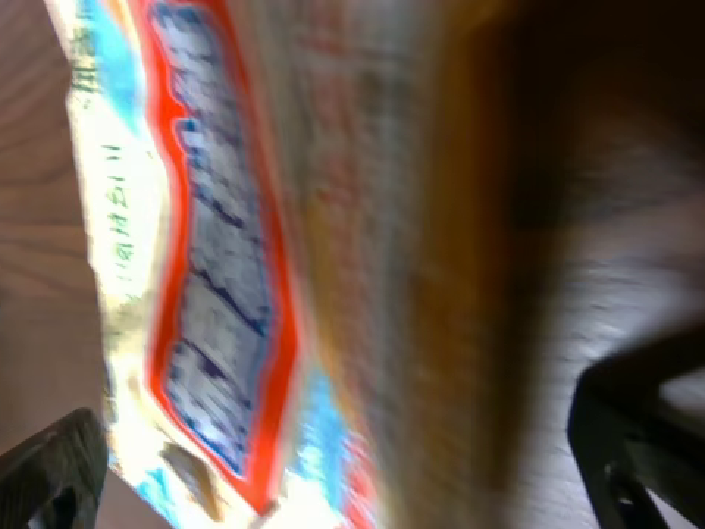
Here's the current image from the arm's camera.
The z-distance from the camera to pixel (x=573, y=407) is 98 millimeters.
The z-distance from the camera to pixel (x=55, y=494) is 77 millimeters.
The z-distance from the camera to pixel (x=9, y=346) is 302 millimeters.
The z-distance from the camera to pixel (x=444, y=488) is 125 millimeters.
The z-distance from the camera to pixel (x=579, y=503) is 108 millimeters.
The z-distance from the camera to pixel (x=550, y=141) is 82 millimeters.
